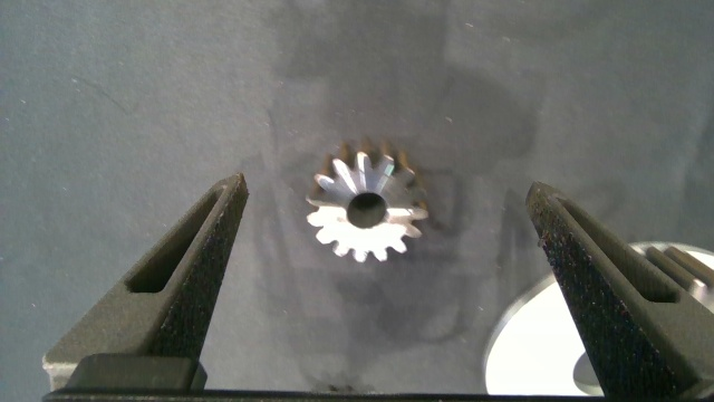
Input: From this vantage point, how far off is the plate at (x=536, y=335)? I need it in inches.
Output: Roughly 7.0 inches from the viewpoint.
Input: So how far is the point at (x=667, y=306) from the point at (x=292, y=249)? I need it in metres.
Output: Just about 0.131 metres.
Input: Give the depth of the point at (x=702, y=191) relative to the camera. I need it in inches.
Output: The point at (x=702, y=191) sits about 6.0 inches away.
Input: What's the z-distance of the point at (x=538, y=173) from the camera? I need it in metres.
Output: 0.150 metres, roughly.
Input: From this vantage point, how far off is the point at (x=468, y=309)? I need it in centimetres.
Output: That's 18.0 centimetres.
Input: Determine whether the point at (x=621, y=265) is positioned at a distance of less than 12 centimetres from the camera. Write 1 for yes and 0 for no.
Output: 1
